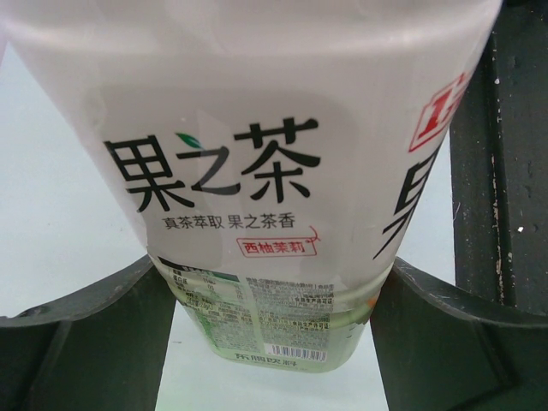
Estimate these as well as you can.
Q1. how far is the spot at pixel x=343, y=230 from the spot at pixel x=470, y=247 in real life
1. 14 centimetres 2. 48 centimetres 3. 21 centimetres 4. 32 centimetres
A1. 3

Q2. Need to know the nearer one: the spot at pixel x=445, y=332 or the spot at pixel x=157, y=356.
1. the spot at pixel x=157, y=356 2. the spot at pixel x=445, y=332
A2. 2

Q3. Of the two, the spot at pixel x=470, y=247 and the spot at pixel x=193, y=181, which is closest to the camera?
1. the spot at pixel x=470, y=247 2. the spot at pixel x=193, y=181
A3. 2

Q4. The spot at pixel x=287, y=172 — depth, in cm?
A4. 6 centimetres

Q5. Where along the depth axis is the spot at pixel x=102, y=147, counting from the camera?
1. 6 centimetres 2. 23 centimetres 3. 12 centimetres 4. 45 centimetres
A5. 1

